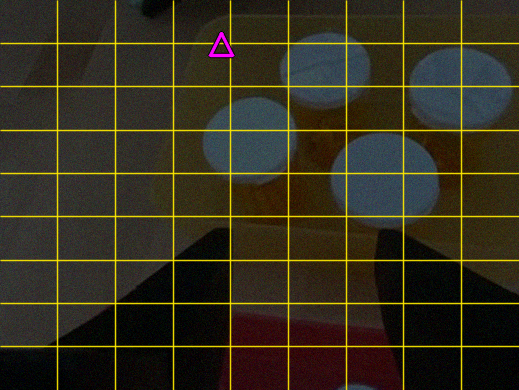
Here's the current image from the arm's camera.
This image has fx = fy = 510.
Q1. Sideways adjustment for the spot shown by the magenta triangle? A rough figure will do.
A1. left: 3 cm

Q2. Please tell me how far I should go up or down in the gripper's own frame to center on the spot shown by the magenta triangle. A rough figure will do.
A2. up: 3 cm

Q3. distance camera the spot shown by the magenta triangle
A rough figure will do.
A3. 28 cm

